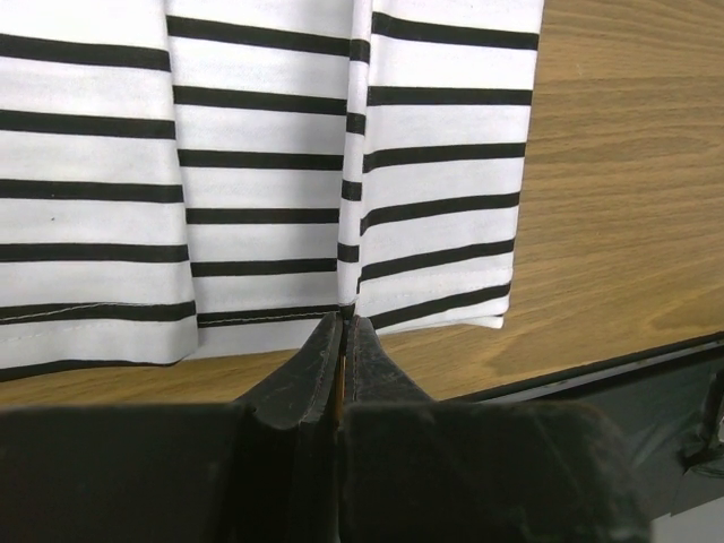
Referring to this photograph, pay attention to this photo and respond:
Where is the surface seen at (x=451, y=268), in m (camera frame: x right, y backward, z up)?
(0.036, -0.184, 0.004)

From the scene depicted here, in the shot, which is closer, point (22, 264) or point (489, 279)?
point (22, 264)

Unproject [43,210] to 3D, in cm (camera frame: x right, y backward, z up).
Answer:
(-9.4, -12.8, 2.0)

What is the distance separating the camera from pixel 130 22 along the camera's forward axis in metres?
0.120

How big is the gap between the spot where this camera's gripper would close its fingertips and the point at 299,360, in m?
0.048

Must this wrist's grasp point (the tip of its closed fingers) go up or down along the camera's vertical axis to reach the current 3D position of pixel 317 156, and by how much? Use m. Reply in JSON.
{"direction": "up", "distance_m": 0.058}

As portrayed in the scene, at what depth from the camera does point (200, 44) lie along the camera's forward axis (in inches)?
5.11

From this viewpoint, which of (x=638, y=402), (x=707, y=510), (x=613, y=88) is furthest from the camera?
(x=707, y=510)

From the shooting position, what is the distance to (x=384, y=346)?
19.0 centimetres

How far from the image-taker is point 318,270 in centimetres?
16.5

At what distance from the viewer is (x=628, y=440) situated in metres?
0.276

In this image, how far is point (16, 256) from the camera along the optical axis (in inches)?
5.12

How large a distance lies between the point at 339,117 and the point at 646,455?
293 millimetres

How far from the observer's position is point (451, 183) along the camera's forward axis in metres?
0.169

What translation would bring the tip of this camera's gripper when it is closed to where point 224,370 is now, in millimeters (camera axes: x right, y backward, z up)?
(-48, -19, -19)

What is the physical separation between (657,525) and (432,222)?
0.312m

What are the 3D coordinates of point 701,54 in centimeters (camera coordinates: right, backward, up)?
(15.2, -19.9, 10.1)

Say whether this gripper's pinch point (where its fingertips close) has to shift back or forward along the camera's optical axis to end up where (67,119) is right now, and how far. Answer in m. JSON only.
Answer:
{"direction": "back", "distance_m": 0.027}

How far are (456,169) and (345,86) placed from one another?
5.1cm

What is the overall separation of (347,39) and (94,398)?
0.494 feet

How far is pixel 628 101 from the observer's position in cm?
19.3

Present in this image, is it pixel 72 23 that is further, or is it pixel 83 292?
pixel 83 292

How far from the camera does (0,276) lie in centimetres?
13.0

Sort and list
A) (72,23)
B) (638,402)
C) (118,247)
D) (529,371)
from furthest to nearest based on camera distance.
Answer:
(638,402), (529,371), (118,247), (72,23)

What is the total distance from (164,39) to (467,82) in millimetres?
99

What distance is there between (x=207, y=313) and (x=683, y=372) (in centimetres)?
28.5
